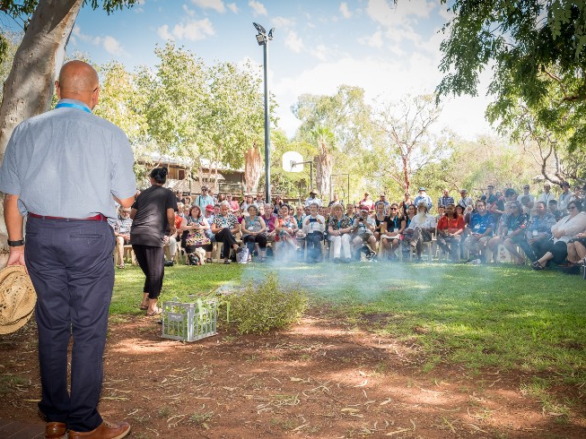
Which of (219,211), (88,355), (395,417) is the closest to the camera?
(88,355)

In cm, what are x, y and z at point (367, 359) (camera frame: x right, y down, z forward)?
(68, 127, 419)

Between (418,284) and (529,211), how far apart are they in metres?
6.59

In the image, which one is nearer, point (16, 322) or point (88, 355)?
point (88, 355)

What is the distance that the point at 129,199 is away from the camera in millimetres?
2718

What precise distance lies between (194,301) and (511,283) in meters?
6.07

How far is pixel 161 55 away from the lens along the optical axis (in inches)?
1061

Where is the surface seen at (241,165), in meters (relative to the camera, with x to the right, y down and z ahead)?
(-4.23, -4.50, 38.43)

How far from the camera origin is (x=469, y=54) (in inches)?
349

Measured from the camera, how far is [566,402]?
10.4 feet

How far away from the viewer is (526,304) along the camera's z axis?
651cm

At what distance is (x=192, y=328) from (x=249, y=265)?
6.84m

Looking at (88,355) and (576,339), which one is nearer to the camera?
(88,355)

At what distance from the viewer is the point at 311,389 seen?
3521 millimetres

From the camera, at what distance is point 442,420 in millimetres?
2952

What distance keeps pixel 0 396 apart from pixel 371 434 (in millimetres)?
2673

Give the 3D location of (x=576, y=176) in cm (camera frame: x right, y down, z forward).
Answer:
(1705, -256, 2752)

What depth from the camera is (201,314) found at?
4863 millimetres

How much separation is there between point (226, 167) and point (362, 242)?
89.2 feet

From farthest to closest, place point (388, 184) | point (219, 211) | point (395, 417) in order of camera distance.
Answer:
point (388, 184)
point (219, 211)
point (395, 417)

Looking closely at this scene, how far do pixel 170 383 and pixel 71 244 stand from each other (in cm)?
174

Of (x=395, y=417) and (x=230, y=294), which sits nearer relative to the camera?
(x=395, y=417)

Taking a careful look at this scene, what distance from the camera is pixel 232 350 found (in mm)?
4555
